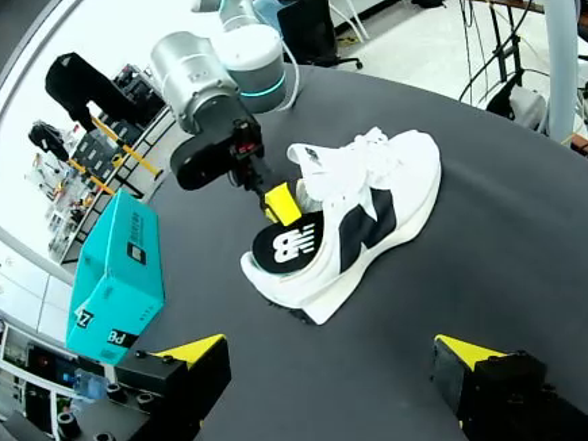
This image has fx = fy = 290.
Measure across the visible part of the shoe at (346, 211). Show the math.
True size ~ 23.9 cm
Edges: (303, 311), (381, 133)
Size in the image = sqrt((381 - 303)**2 + (311 - 133)**2) = 194 px
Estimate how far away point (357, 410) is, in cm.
26.5
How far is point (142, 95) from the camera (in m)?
2.02
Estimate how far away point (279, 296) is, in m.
0.30
